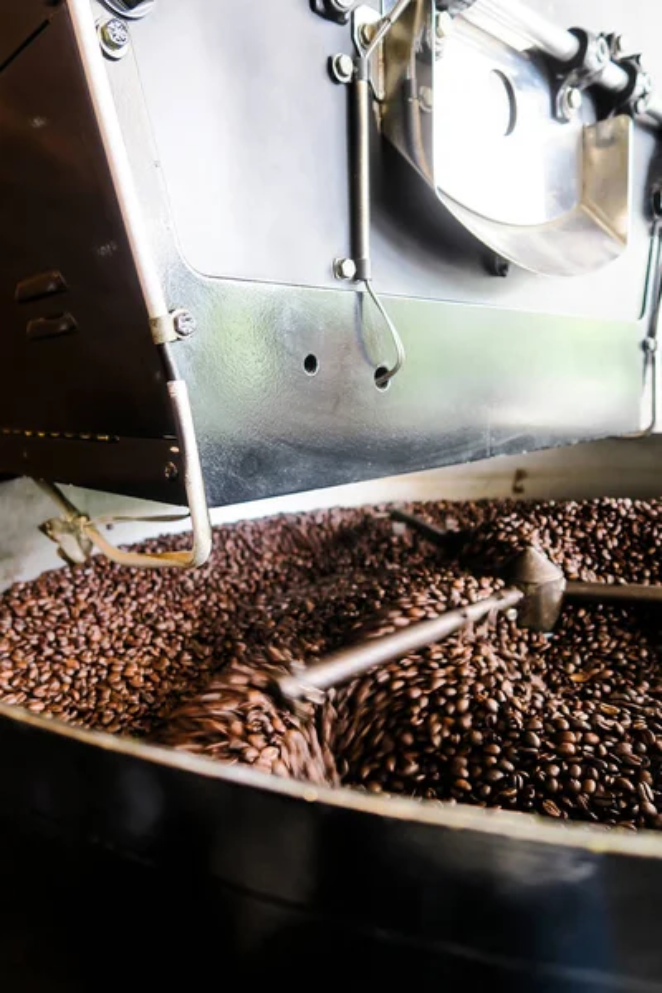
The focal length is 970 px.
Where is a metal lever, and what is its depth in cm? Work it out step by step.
Location: (384, 649)
Edge pixels: (278, 692), (520, 593)
Size in the image = sqrt((520 - 278)^2 + (692 - 593)^2) = 261 px
Actual size ≈ 19.7 cm
Depth = focal length * actual size / size in the image = 970 * 19.7 / 261 = 73.2 cm
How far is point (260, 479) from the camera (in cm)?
72.1
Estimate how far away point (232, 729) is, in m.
0.649
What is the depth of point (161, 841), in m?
0.458
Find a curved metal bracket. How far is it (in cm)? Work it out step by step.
Location: (90, 535)
Edge pixels: (68, 561), (201, 467)
Size in the image = sqrt((201 - 68)^2 + (561 - 467)^2) = 163 px
Actual size ≈ 13.9 cm
Depth = focal length * actual size / size in the image = 970 * 13.9 / 163 = 82.7 cm
